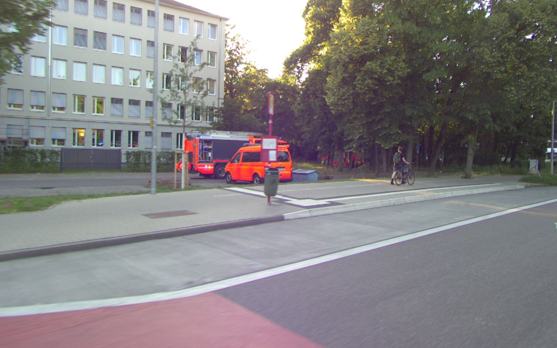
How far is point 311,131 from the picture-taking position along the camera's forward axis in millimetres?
38723

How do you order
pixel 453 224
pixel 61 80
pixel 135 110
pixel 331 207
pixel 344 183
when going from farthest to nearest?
pixel 135 110 → pixel 61 80 → pixel 344 183 → pixel 331 207 → pixel 453 224

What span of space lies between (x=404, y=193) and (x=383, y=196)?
1285mm

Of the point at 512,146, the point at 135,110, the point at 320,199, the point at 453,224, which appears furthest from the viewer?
the point at 512,146

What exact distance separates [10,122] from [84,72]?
26.6 feet

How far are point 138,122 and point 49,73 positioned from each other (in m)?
9.36

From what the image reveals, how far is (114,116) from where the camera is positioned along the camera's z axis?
129 feet

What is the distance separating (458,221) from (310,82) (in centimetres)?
2848

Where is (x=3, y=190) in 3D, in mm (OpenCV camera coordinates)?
(-11546, 675, 15770)

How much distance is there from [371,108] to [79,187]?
1797 centimetres

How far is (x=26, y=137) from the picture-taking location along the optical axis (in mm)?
35006

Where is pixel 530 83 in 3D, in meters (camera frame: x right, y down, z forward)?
(14.47, -5.01, 22.76)

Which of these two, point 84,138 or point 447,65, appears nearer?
point 447,65

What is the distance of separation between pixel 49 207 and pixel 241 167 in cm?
1255

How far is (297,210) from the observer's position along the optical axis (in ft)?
33.8

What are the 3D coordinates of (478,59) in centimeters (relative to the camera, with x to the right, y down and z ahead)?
(1184, -658, 2323)

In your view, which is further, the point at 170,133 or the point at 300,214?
the point at 170,133

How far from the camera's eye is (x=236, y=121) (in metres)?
40.8

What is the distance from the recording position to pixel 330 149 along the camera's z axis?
4101 cm

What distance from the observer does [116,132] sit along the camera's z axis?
44204 millimetres

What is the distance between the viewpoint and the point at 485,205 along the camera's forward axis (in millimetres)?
12779

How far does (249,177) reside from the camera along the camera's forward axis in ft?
68.4

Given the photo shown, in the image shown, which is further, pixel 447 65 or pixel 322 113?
pixel 322 113
